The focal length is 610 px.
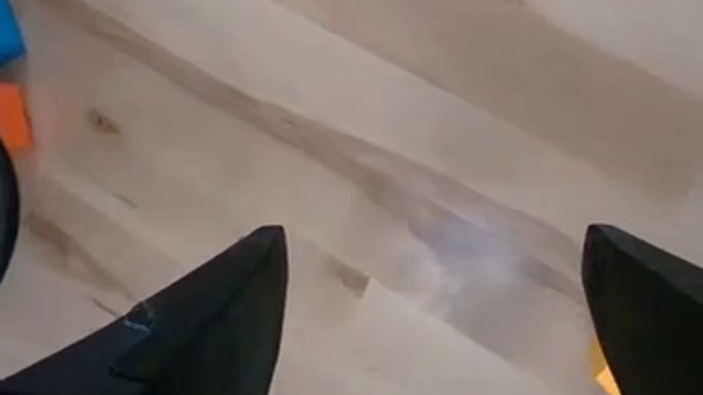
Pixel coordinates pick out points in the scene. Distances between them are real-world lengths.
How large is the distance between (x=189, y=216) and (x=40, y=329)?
109mm

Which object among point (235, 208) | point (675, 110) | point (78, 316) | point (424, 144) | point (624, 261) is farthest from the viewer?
point (78, 316)

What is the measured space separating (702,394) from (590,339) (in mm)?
189

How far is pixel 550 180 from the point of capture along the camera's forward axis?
24.8 centimetres

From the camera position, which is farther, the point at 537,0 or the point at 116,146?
the point at 116,146

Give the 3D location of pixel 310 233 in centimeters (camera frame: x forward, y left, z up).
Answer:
(28.4, 1.8, -1.6)

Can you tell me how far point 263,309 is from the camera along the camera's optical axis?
0.092 meters

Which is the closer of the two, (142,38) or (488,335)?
(488,335)

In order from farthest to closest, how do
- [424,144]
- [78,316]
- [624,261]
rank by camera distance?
1. [78,316]
2. [424,144]
3. [624,261]

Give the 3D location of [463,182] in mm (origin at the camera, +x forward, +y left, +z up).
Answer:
(260, -48, 7)

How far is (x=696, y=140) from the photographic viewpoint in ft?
0.753

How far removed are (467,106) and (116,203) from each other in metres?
0.180

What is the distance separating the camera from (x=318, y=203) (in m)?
0.281

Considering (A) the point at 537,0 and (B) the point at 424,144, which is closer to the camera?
(A) the point at 537,0

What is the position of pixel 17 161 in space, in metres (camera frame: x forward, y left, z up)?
(0.330, 0.173, 0.019)

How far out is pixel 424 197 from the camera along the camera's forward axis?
0.871 feet

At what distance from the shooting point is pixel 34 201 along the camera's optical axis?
12.95 inches

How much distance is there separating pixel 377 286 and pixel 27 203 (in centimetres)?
19.1

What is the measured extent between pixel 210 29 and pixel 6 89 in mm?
113

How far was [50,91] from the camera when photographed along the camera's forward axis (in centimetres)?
31.9

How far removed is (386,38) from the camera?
26.3 cm

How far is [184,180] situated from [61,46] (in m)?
0.096

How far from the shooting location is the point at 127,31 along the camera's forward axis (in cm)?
30.2
